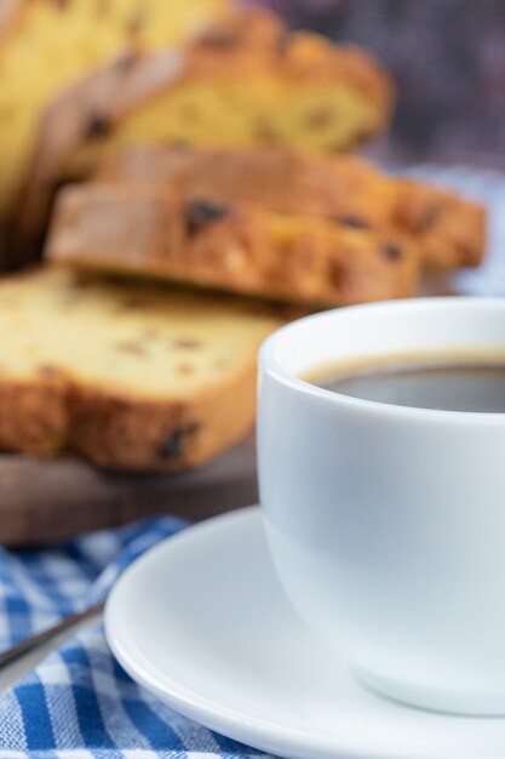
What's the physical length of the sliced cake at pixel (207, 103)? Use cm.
10.0 centimeters
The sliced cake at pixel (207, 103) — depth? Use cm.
53.0 centimeters
